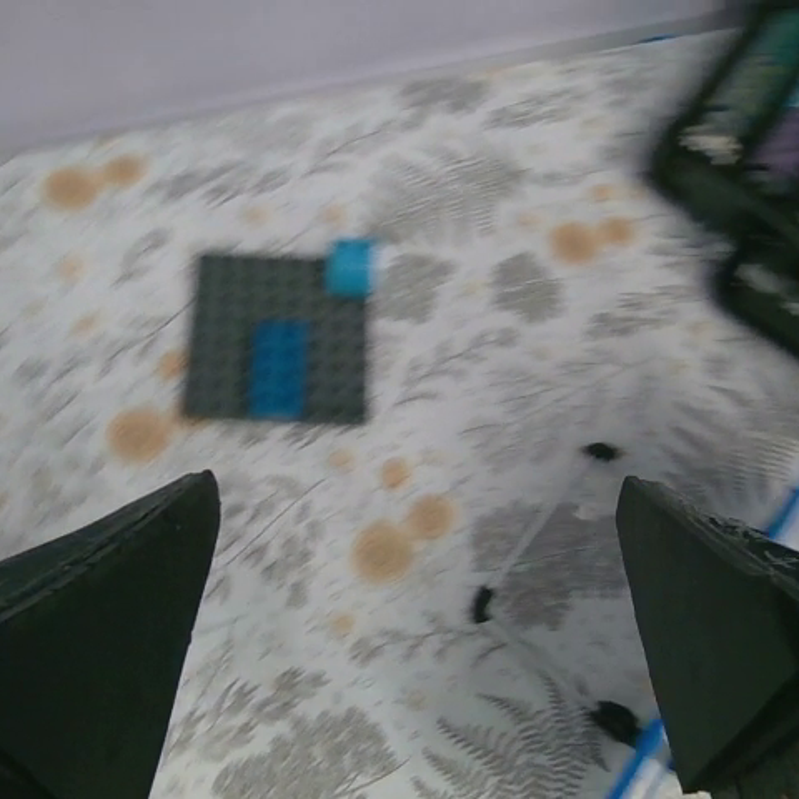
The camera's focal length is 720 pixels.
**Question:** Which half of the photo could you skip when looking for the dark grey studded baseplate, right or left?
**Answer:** Right

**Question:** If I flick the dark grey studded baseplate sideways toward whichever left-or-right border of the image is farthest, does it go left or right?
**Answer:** Right

